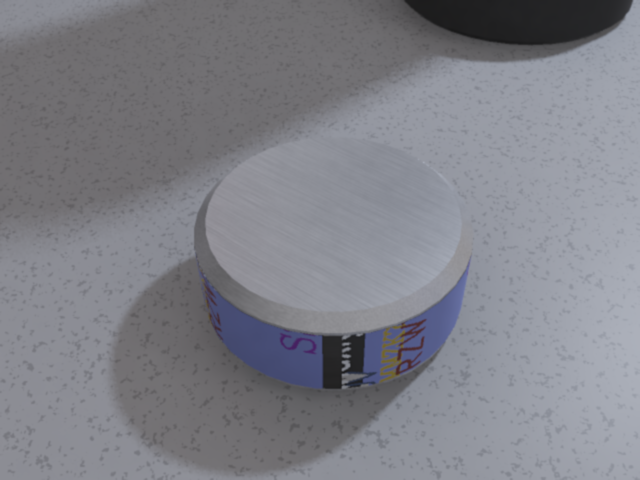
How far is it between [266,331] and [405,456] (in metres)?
0.052

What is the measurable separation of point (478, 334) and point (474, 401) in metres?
0.025

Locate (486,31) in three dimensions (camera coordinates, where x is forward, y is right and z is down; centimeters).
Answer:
(35.0, 8.1, -10.2)

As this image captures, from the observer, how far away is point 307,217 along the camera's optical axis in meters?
0.215

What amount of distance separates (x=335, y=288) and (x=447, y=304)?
3.4 centimetres

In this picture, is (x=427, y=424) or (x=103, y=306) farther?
(x=103, y=306)

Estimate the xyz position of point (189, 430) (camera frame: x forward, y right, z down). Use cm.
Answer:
(20.4, -3.7, 5.4)

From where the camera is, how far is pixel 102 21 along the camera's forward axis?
0.376 m

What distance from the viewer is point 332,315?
189 millimetres

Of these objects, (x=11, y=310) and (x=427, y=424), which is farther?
(x=11, y=310)

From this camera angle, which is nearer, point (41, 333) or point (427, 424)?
point (427, 424)

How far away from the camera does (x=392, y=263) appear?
0.661ft

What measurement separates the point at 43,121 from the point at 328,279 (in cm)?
18.0

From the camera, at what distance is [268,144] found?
11.78 inches

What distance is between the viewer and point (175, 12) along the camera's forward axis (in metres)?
0.383

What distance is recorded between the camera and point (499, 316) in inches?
9.15

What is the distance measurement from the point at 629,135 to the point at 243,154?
0.162 meters

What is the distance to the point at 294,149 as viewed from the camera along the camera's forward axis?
23.9cm

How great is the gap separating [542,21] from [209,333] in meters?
0.225

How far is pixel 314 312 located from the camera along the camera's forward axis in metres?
0.190

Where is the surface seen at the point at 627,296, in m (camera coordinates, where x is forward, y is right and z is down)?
(0.238, 0.102, 0.019)
